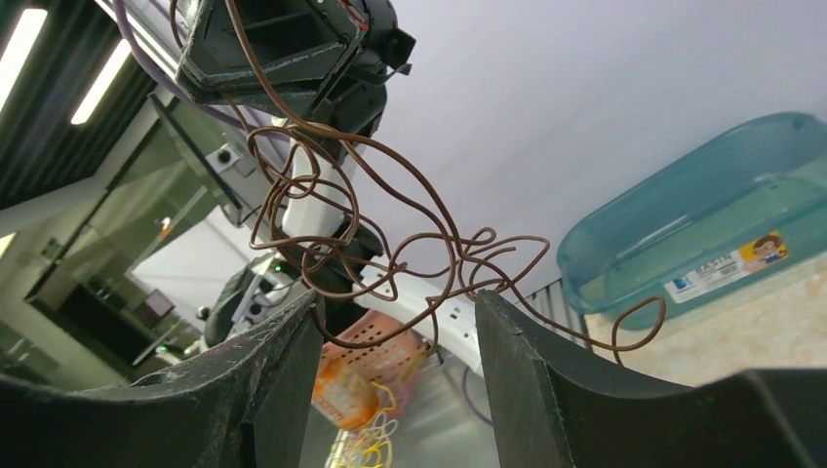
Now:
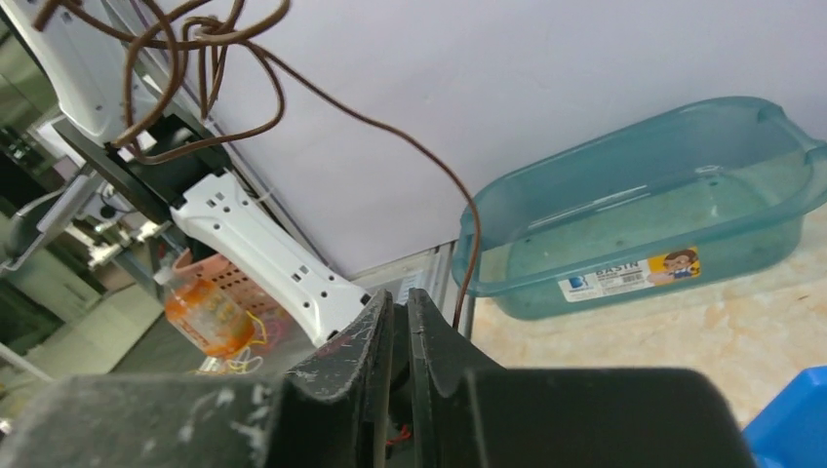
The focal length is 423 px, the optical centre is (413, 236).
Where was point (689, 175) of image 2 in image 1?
[749, 185]
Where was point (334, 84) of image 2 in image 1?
[430, 172]
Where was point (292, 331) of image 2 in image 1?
[416, 392]
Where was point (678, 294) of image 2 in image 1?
[774, 278]
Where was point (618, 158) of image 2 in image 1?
[681, 184]
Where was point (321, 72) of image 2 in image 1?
[418, 166]
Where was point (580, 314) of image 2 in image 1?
[690, 313]
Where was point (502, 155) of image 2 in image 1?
[578, 202]
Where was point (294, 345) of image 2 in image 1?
[422, 404]
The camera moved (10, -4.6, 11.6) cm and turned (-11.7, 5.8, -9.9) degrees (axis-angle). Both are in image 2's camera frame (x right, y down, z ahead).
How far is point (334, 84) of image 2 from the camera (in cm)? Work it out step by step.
Same point in image 1: (430, 172)
Lens distortion: small
Without the rotation = (430, 172) rotated by (11.7, -5.8, 9.9) degrees = (406, 80)
Parallax in x = 406 - 334 = 72 px
Pixels from centre = 406 - 413 = -7 px
Depth = (focal length * move right - pixels from centre * move ahead) / parallax = (423 * 10 - (-7) * 11.6) / 72 = (4230 - (-81.2)) / 72 = 4311.2 / 72 = 59.9 cm
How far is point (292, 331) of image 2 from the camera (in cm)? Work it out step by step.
Same point in image 1: (416, 392)
Lens distortion: small
Without the rotation = (416, 392) rotated by (11.7, -5.8, 9.9) degrees = (356, 295)
Parallax in x = 356 - 292 = 64 px
Pixels from centre = 356 - 413 = -57 px
Depth = (focal length * move right - pixels from centre * move ahead) / parallax = (423 * 10 - (-57) * 11.6) / 64 = (4230 - (-661.2)) / 64 = 4891.2 / 64 = 76.4 cm
